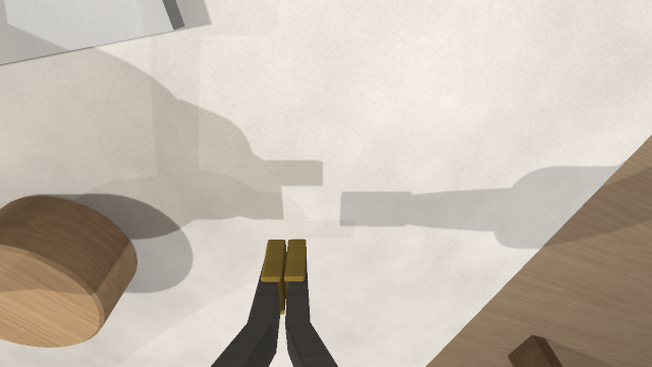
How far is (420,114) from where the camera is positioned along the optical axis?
11.4 centimetres

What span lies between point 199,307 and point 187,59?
12.1 centimetres

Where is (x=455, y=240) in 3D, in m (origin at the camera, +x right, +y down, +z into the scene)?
(0.057, 0.025, 0.145)

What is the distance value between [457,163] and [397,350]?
12.2 centimetres

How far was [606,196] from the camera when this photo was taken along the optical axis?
872mm

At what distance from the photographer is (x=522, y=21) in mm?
99

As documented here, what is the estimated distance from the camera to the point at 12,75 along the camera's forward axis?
105 mm

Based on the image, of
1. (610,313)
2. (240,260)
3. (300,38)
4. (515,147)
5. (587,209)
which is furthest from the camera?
(610,313)

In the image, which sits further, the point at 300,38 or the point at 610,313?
the point at 610,313

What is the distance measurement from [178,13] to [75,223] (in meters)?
0.087

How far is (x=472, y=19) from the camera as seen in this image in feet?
0.323

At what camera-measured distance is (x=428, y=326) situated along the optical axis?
0.582ft

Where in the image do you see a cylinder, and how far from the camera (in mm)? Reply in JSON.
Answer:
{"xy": [59, 271], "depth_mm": 111}

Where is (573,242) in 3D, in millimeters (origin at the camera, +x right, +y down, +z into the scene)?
(720, 171, 957)

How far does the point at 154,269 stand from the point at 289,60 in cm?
11.4

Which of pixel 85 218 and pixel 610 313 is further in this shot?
pixel 610 313

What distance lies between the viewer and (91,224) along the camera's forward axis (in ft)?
0.416

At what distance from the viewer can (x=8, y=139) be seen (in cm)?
11.6
